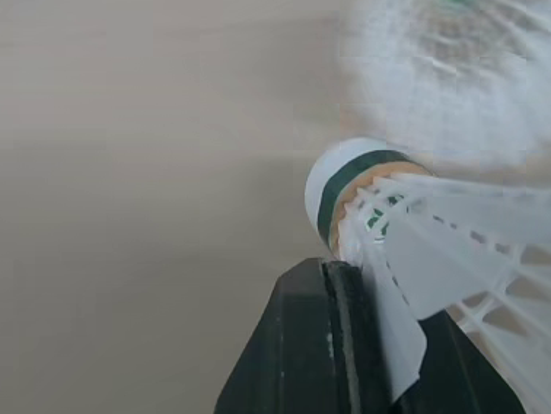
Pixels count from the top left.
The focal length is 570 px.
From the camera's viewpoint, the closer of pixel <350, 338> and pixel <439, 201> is pixel <350, 338>.
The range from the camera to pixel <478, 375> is sixty-four millimetres.
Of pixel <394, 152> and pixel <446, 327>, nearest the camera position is pixel <446, 327>.
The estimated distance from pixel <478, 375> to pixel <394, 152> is fifty-nine millimetres.
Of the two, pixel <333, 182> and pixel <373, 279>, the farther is pixel <333, 182>.
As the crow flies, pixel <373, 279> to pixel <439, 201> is twenty-eight millimetres.
